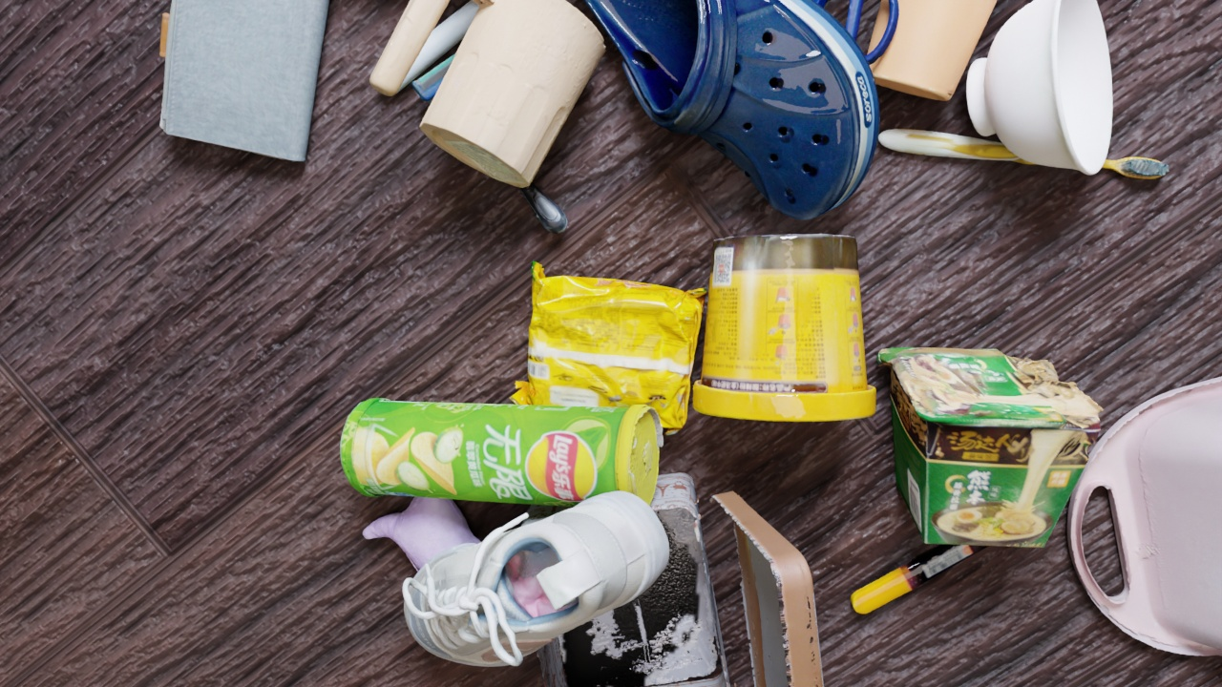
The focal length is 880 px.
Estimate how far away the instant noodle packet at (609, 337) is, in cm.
62.1
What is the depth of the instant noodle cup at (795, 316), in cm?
57.6
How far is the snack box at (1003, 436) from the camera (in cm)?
58.6
